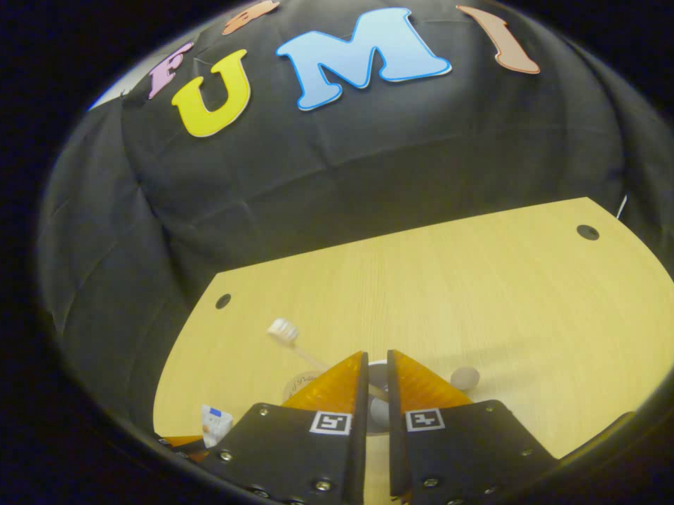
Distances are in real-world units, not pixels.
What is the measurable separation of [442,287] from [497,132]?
418mm

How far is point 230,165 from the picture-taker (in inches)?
21.36

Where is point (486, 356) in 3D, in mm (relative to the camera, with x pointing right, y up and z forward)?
(167, -139, 192)

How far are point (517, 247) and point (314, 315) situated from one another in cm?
37.5

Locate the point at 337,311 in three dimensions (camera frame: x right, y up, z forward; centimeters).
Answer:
(-0.1, -10.6, 34.6)

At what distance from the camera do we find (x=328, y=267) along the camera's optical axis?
45.3 cm

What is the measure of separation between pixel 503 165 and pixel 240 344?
702 millimetres

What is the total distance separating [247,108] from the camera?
1.440 ft

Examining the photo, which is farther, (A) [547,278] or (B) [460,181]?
(B) [460,181]

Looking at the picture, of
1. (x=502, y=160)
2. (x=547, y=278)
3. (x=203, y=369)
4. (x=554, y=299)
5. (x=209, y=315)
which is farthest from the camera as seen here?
(x=209, y=315)

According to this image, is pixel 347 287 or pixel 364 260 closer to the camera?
pixel 347 287

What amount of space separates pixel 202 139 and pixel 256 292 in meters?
0.531

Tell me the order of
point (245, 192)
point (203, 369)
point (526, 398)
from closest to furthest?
point (526, 398), point (203, 369), point (245, 192)

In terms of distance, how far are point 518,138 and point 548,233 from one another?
0.269 meters

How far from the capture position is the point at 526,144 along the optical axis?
1.078 ft

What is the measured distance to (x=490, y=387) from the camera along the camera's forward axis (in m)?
0.158

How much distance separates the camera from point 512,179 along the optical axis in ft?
1.284

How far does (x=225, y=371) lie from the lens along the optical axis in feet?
1.017

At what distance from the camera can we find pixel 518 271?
0.860 feet

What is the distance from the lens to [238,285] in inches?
20.94

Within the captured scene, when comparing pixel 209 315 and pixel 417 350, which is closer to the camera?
pixel 417 350

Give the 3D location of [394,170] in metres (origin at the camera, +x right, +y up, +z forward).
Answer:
(0.121, 0.210, 0.459)

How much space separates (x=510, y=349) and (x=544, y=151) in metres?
0.540
